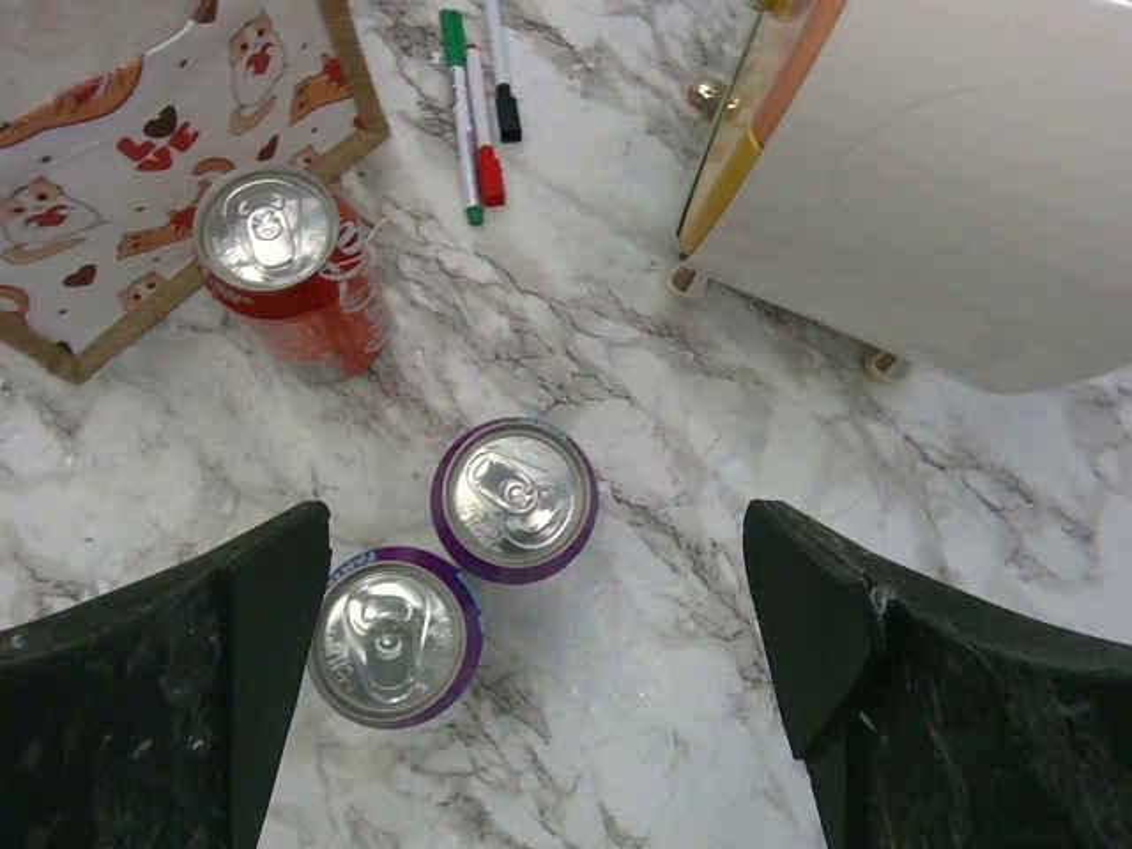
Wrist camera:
Between the red can at (280, 243) and the purple can at (513, 485), the distance is 13 centimetres.
Judging from the image, the red can at (280, 243) is about 11 centimetres long.
The width of the red can at (280, 243) is 6 centimetres.
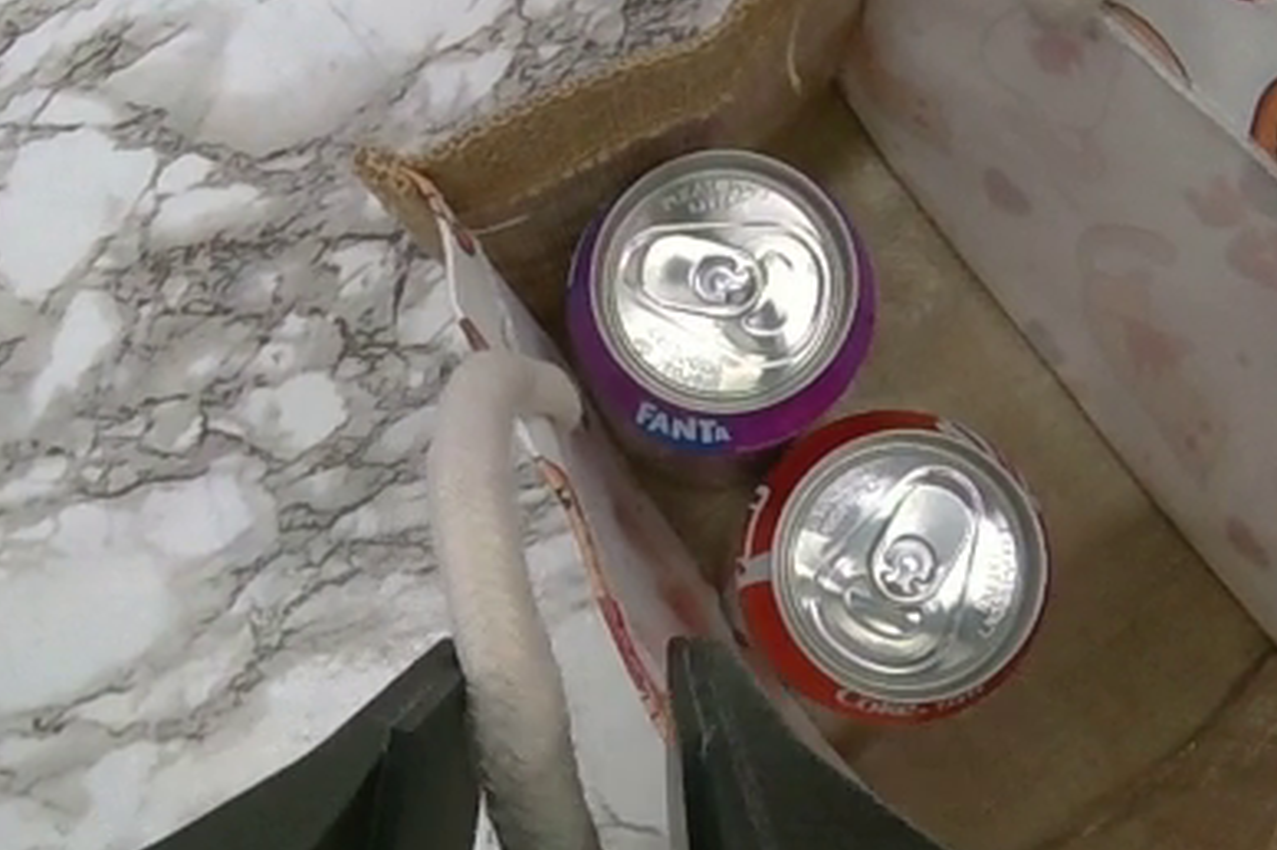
Between the purple can at (723, 300) and the red aluminium soda can at (891, 579), the distance is 6 centimetres.
The width of the red aluminium soda can at (891, 579) is 6 centimetres.
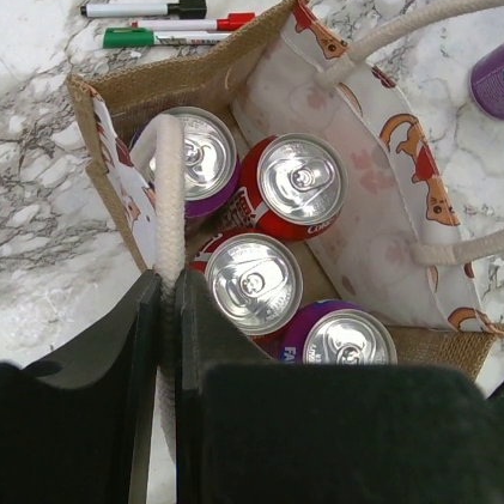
Between the bag at (395, 257) and the red Coca-Cola can at (289, 195), the distance is 8 centimetres.
The width of the red Coca-Cola can at (289, 195) is 6 centimetres.
